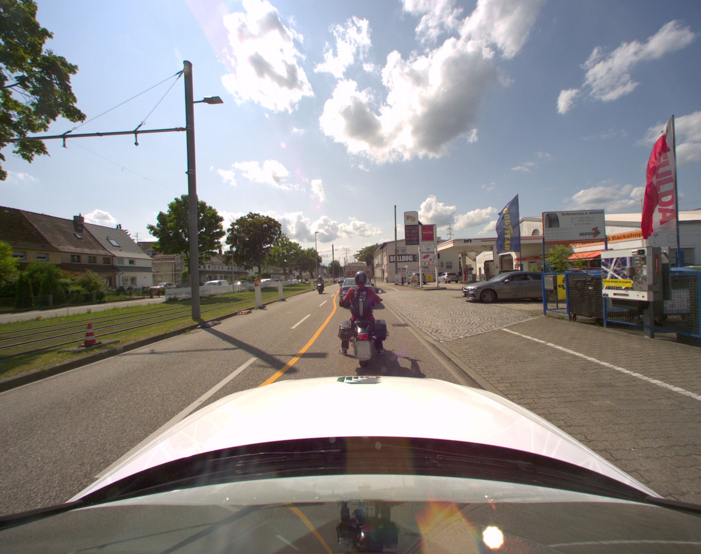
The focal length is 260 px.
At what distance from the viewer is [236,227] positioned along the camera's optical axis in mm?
42259

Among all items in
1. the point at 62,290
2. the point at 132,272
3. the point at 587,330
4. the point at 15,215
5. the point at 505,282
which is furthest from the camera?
the point at 132,272

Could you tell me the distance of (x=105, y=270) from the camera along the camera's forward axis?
116 ft

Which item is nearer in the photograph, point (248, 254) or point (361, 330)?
point (361, 330)

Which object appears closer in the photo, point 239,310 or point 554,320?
point 554,320

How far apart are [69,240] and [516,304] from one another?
47.8m

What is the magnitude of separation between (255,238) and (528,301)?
35476 mm

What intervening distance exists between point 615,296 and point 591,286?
1.35m

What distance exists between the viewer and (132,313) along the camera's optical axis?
14.9 m

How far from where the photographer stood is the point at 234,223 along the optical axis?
134 feet

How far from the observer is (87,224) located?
38.1 meters

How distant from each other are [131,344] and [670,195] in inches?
642

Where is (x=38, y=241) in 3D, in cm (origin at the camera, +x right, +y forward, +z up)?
(-3410, 2962, 380)

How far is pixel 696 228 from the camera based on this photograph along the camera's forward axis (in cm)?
1980

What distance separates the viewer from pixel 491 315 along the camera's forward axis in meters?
8.56

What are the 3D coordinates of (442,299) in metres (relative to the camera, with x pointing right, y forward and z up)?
(5.04, 14.36, -1.22)

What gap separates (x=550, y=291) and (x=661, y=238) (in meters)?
21.7

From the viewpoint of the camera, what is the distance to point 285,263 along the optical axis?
56.1 meters

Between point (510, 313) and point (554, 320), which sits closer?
point (554, 320)

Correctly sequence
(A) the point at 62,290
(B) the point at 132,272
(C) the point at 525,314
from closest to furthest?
(C) the point at 525,314
(A) the point at 62,290
(B) the point at 132,272

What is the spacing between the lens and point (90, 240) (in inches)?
1420

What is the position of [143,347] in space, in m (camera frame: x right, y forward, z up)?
(-5.31, 6.92, -1.78)

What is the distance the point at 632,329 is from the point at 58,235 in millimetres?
49695
